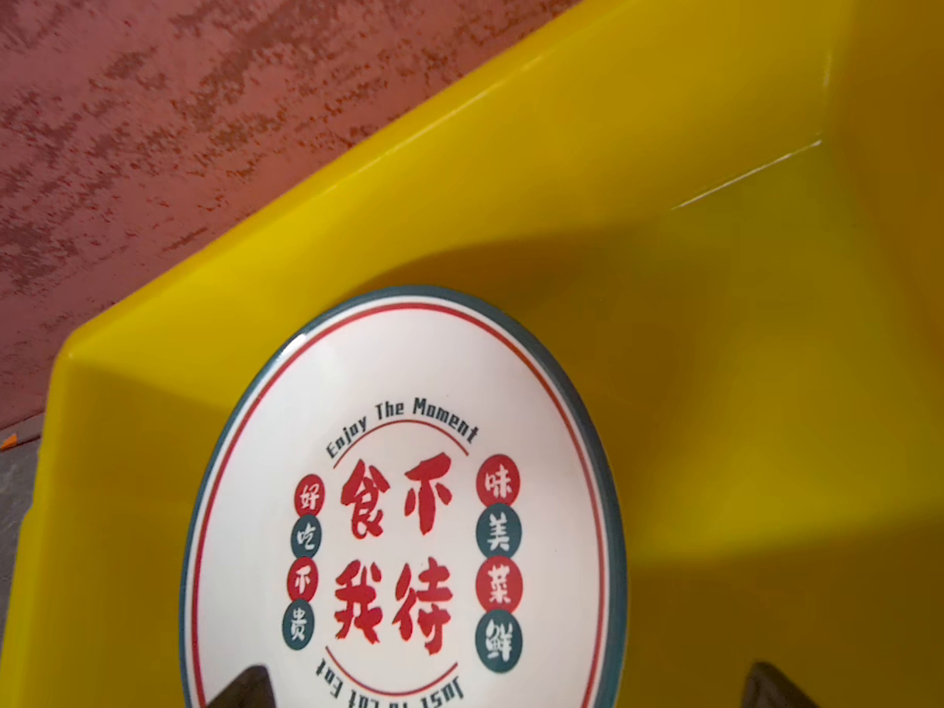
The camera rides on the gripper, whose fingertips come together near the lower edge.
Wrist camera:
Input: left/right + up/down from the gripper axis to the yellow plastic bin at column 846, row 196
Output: right: 12.9 centimetres and up: 6.6 centimetres
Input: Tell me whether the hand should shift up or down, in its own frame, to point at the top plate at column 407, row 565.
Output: down
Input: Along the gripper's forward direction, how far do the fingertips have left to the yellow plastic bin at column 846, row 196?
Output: 14.6 centimetres
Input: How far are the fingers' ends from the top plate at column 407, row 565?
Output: 11.0 centimetres
